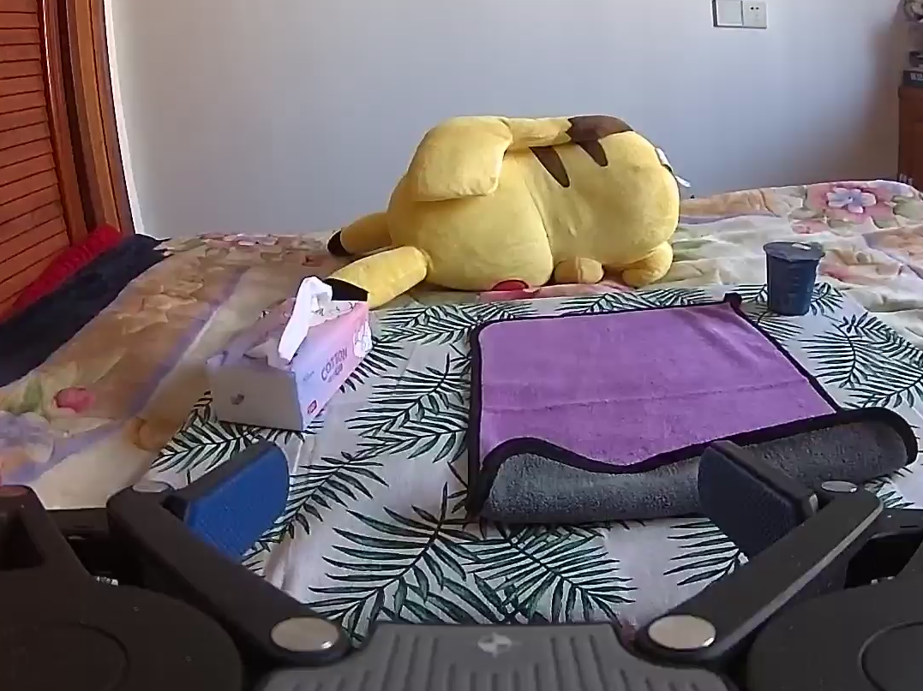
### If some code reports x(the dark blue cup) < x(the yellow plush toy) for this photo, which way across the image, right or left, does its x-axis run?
left

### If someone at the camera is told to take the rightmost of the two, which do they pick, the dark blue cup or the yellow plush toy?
the dark blue cup

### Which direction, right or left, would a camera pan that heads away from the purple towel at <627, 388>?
left

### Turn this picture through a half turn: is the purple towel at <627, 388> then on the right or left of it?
left

